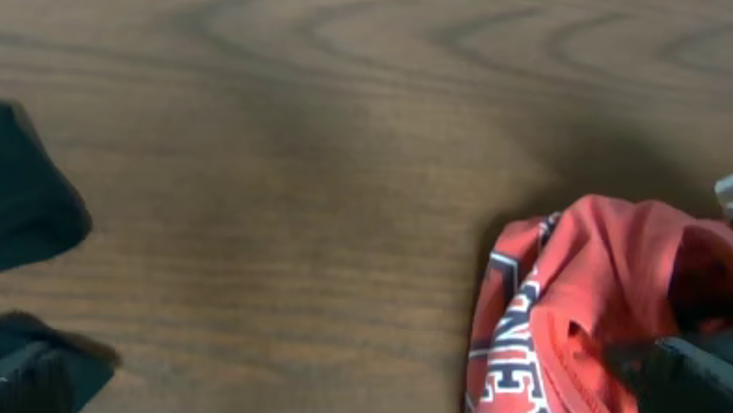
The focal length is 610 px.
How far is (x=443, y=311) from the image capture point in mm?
385

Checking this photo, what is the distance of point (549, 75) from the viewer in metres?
0.48

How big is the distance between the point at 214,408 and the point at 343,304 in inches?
3.66

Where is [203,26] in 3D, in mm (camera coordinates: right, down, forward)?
(-120, -133, 436)

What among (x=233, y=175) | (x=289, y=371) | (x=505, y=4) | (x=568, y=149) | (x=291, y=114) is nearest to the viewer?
(x=289, y=371)

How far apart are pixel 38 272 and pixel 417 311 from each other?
22.5 cm

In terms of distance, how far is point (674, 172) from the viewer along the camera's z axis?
460mm

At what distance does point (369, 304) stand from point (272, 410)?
0.271 feet

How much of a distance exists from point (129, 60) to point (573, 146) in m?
0.33

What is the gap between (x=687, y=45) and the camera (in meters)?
0.52

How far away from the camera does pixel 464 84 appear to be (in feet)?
1.50

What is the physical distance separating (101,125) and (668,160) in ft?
1.35

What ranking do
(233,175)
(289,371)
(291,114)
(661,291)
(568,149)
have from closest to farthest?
(661,291) → (289,371) → (233,175) → (291,114) → (568,149)

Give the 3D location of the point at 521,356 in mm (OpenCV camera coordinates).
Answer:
(81, 78, 325)

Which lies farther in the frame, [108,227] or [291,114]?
[291,114]

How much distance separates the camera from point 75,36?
0.41 m

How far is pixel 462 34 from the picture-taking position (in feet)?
1.56

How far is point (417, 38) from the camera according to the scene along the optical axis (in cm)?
46.7

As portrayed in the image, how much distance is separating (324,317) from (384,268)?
0.05 metres

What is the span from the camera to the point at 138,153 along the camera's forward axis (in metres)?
0.39

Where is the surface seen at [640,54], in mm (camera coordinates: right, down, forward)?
(232, -128, 503)

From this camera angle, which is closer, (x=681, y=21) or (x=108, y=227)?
(x=108, y=227)
